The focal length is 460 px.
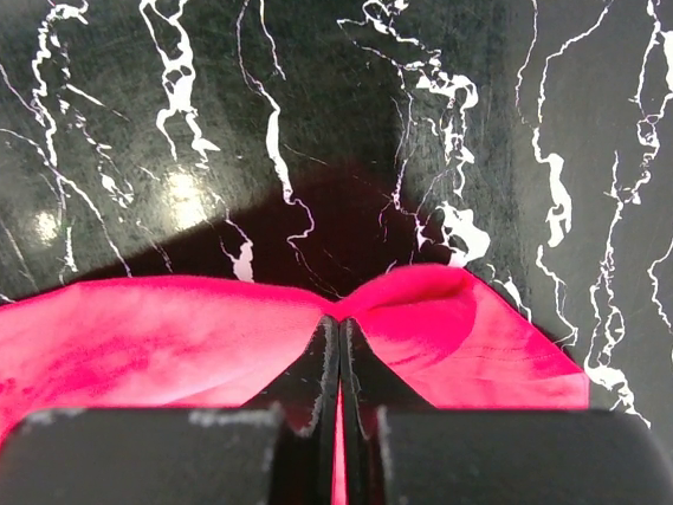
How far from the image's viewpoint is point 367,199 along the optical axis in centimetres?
25.1

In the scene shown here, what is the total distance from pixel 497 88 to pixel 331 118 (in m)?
0.083

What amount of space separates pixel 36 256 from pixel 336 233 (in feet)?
0.569

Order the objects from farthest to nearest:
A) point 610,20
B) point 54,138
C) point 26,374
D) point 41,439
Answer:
point 26,374, point 54,138, point 610,20, point 41,439

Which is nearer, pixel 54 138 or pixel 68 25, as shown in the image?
pixel 68 25

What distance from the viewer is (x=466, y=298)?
0.266m

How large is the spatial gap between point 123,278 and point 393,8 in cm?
20.5

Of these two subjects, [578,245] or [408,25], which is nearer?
[408,25]

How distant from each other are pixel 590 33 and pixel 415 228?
12.5 centimetres

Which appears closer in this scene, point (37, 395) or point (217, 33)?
point (217, 33)

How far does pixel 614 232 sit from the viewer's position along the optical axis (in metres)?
0.256

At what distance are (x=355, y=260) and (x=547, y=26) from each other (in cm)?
15.0

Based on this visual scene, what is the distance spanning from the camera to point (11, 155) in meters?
0.245

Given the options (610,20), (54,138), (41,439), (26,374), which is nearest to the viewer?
(41,439)

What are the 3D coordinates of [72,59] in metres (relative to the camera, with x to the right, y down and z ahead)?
(-0.128, -0.093, 0.227)

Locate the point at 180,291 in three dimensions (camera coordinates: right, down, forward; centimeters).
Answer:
(-8.9, 2.2, 26.5)

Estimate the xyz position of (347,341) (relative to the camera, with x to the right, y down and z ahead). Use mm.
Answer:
(3, 23, 118)

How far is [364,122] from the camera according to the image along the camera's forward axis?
9.29 inches

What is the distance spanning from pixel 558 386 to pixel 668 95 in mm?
173

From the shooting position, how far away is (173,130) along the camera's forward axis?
9.41 inches

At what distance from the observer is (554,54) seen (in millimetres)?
222

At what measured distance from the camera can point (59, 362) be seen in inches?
11.34

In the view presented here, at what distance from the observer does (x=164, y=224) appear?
0.848 feet
